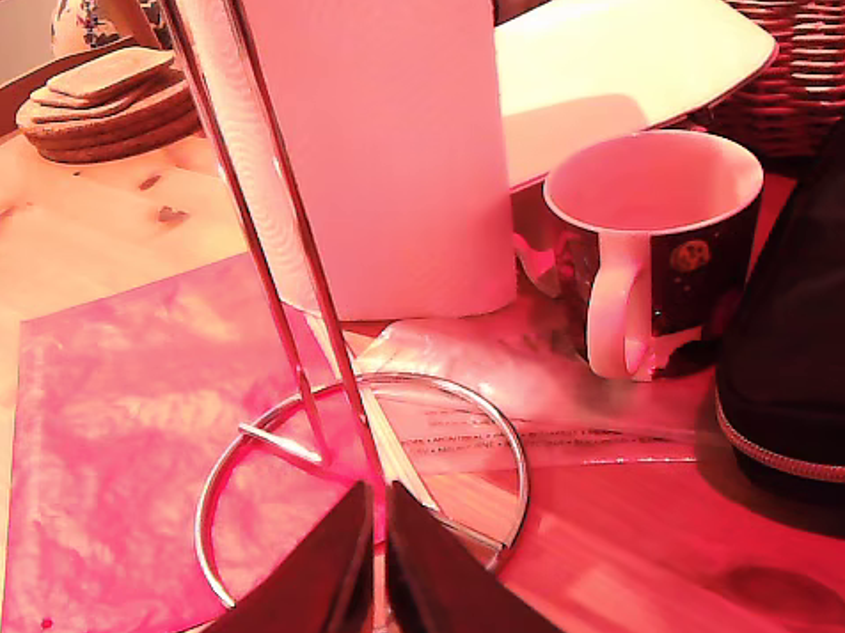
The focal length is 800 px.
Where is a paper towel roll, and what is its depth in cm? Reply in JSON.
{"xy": [366, 0], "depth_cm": 30.9}
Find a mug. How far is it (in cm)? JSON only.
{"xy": [655, 208], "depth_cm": 35.6}
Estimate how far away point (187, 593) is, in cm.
30.6
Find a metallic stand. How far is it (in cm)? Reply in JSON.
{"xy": [315, 458], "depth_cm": 35.0}
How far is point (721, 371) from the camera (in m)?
0.280
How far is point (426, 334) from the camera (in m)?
0.404
